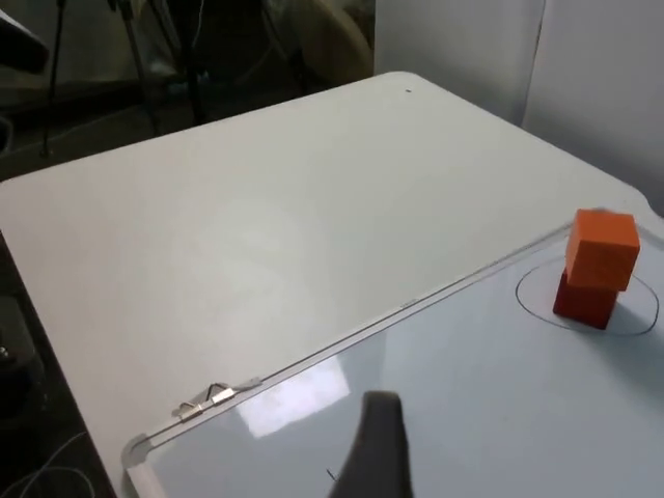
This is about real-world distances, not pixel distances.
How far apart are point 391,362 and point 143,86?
224.5 cm

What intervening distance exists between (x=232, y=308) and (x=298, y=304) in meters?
0.066

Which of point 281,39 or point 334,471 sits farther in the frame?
point 281,39

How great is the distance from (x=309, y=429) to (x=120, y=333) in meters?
0.219

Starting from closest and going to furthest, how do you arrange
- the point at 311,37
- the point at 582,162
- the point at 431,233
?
the point at 431,233 → the point at 582,162 → the point at 311,37

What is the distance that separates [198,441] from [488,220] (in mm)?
428

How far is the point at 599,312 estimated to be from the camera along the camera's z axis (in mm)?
591

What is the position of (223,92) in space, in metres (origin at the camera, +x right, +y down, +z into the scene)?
(-0.515, -0.837, 3.043)

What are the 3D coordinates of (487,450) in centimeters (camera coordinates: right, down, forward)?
(12.3, 14.5, 50.2)

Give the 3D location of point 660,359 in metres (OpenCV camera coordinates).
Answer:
(0.297, 0.083, 0.575)

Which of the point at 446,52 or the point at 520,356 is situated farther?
the point at 446,52

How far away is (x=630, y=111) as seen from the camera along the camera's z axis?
836 millimetres

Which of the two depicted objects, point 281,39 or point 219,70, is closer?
point 281,39

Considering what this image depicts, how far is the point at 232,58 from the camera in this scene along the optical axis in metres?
3.047

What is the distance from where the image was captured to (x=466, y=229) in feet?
2.427

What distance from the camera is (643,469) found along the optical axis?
0.489 metres

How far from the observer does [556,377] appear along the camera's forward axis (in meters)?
0.559

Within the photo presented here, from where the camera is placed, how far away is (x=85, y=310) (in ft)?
2.101

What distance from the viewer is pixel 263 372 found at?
0.571 meters

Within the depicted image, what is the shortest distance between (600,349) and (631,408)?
0.221 ft

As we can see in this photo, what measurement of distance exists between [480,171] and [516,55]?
0.249 m

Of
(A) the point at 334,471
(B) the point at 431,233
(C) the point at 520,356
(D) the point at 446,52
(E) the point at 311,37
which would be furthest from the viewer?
(E) the point at 311,37

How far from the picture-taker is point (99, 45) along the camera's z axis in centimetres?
253.5
